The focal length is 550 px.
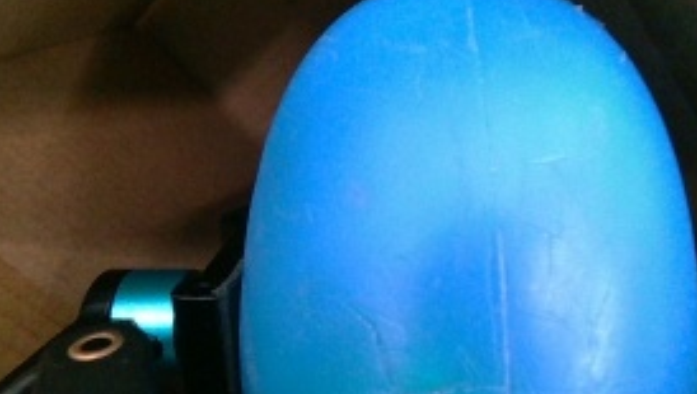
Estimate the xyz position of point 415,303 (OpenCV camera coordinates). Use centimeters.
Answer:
(0.8, 1.3, 6.6)

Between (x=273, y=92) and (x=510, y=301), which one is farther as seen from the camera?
(x=273, y=92)

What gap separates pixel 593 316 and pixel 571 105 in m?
0.027

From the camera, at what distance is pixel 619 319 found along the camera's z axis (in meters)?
0.064

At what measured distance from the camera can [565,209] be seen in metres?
0.066

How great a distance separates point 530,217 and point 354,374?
0.094 feet

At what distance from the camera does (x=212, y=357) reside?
0.081 metres

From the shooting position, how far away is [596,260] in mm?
65

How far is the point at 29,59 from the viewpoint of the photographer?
0.127m

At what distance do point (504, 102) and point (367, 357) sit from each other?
0.120ft

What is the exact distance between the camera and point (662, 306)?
0.066 metres

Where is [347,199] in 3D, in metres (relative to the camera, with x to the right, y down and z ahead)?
(0.000, 0.000, 0.071)

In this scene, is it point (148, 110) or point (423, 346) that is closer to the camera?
point (423, 346)

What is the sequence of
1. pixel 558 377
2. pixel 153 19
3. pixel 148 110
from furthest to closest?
pixel 153 19
pixel 148 110
pixel 558 377

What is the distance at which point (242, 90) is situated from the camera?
0.208m

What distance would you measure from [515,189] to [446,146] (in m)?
0.010

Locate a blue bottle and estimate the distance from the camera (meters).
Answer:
(466, 240), 0.066 meters

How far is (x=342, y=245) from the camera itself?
0.070 metres
